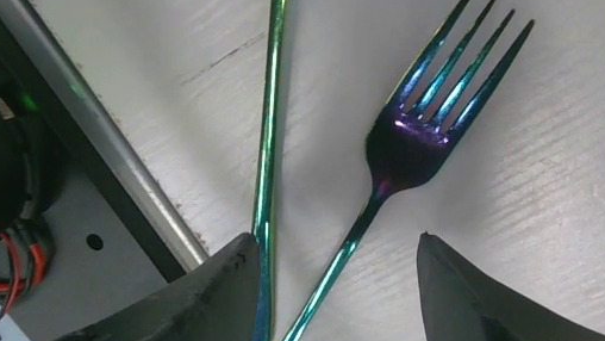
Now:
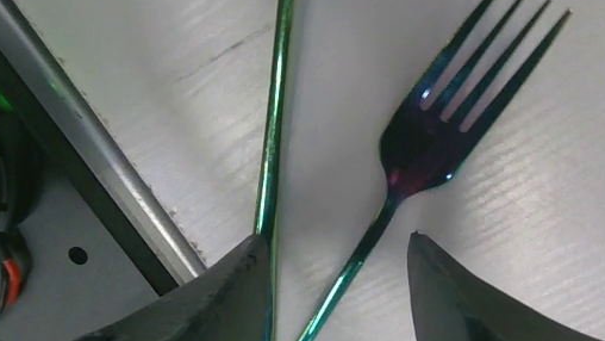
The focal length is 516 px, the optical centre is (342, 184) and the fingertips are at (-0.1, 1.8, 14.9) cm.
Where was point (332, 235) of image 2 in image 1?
[324, 228]
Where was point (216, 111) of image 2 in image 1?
[217, 112]
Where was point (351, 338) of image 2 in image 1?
[344, 325]
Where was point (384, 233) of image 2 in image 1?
[369, 227]
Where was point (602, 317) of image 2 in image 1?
[600, 305]
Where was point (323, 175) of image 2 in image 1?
[315, 172]
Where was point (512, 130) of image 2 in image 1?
[490, 131]
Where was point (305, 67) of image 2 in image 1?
[296, 71]
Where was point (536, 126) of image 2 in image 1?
[512, 128]
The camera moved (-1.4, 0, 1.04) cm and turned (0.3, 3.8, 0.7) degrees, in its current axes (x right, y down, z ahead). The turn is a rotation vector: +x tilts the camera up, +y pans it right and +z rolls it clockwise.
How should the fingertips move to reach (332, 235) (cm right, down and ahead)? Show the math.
Same point in image 1: (324, 228)
Lens distortion: small
Corrected for the turn = (324, 228) rotated by (-0.3, -3.8, -0.7) degrees = (290, 231)
Parallax in x = 290 - 332 = -42 px
Pixels from centre = 290 - 342 = -52 px
Depth = (focal length * move right - pixels from centre * move ahead) / parallax = (516 * (-1.4) - (-52) * 1.04) / (-42) = (-722.4 - (-54.08)) / (-42) = -668.32 / (-42) = 15.9 cm
Right of the camera = (x - centre x) * depth / focal length = (332 - 342) * 15.9 / 516 = -0.3 cm
Down from the camera = (y - centre y) * depth / focal length = (235 - 184) * 15.9 / 516 = 1.6 cm
Offset = (right, down, depth) - fingertips = (-0.3, 1.6, 15.9) - (-0.1, 1.8, 14.9) = (-0.2, -0.2, 1.0) cm
Would closing now pinch that exact spot? maybe
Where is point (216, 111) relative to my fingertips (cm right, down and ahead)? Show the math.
Same point in image 1: (217, 112)
Lens distortion: small
Corrected for the turn = (217, 112) rotated by (-0.3, -3.8, -0.7) degrees = (179, 115)
Parallax in x = 179 - 216 = -37 px
Pixels from centre = 179 - 342 = -163 px
Depth = (focal length * move right - pixels from centre * move ahead) / parallax = (516 * (-1.4) - (-163) * 1.04) / (-37) = (-722.4 - (-169.52)) / (-37) = -552.88 / (-37) = 14.9 cm
Right of the camera = (x - centre x) * depth / focal length = (216 - 342) * 14.9 / 516 = -3.6 cm
Down from the camera = (y - centre y) * depth / focal length = (111 - 184) * 14.9 / 516 = -2.1 cm
Offset = (right, down, depth) - fingertips = (-3.6, -2.1, 14.9) - (-0.1, 1.8, 14.9) = (-3.5, -3.9, 0.0) cm
Would closing now pinch that exact spot? no
